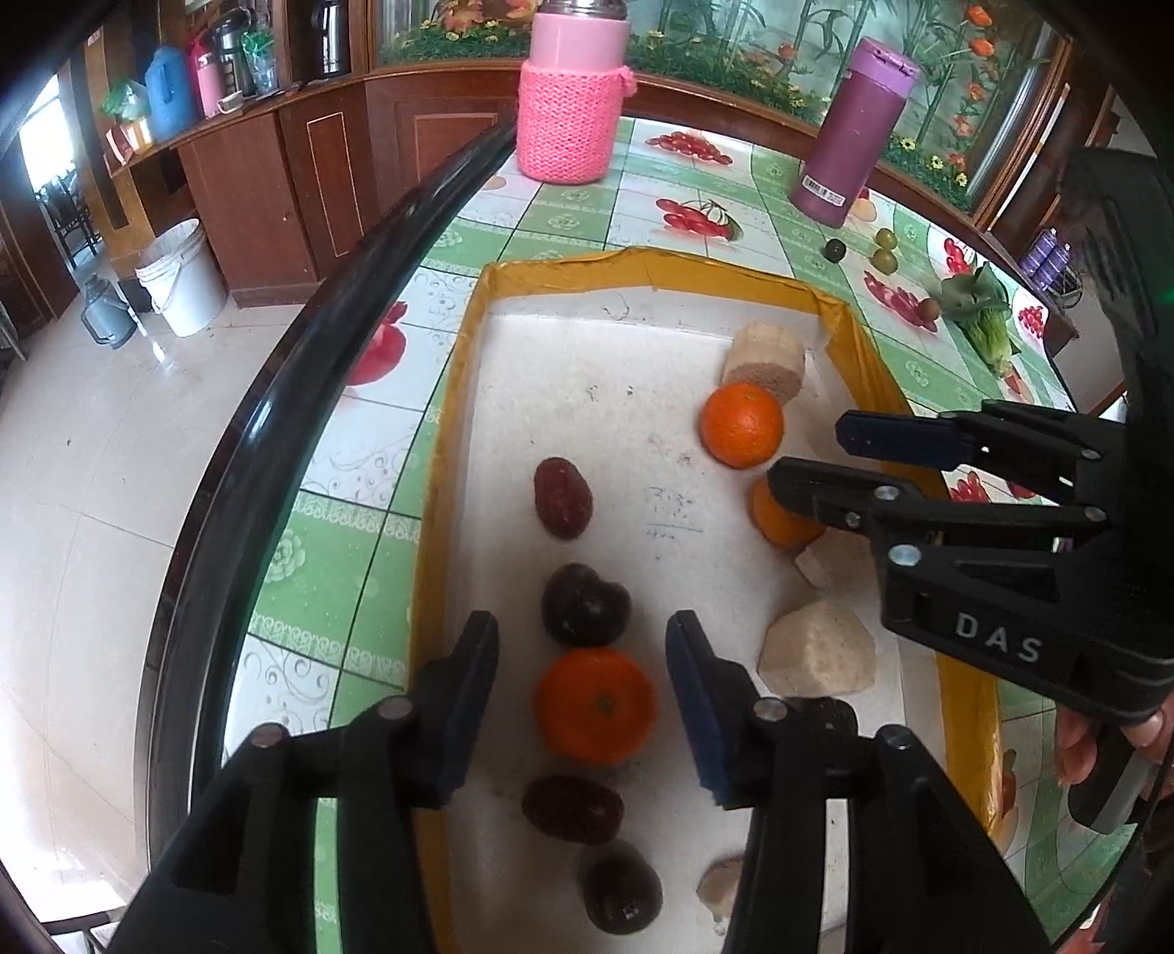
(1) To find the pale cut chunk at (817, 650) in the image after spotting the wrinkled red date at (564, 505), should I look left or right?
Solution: right
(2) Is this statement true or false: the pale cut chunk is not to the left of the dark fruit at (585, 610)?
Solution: true
